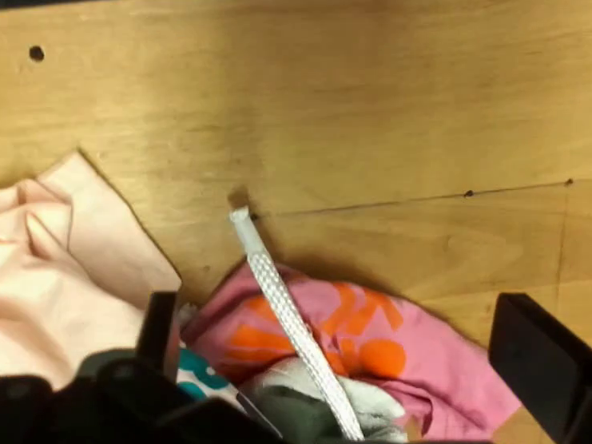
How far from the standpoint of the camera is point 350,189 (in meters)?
0.39

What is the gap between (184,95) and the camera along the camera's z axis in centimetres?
35.0

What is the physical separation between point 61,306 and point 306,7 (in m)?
0.23

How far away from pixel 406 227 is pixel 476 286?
0.232ft

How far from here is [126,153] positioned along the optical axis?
355 mm

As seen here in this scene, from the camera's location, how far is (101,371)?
0.11 metres

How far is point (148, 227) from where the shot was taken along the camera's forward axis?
373 mm

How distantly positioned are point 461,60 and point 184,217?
198mm

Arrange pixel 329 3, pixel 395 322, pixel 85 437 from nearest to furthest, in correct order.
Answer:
pixel 85 437 < pixel 329 3 < pixel 395 322

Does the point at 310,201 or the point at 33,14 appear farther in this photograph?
the point at 310,201

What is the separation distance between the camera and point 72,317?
1.049ft

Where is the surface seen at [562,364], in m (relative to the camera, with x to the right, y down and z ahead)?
(0.057, 0.031, 0.135)

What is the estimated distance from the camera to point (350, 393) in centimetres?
39.3

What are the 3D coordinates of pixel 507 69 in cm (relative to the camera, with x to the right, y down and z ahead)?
(13.0, -9.5, 38.4)

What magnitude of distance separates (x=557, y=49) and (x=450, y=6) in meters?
0.07

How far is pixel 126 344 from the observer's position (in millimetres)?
315

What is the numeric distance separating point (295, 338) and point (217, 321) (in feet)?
0.18

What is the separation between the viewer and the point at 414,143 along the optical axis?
38.7 centimetres

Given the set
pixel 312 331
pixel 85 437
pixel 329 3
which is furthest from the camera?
pixel 312 331

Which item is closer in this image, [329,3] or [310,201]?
[329,3]

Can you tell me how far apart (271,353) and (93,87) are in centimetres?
20.0

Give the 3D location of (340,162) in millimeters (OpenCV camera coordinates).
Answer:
(28, -38, 382)

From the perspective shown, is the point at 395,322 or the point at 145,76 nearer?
the point at 145,76
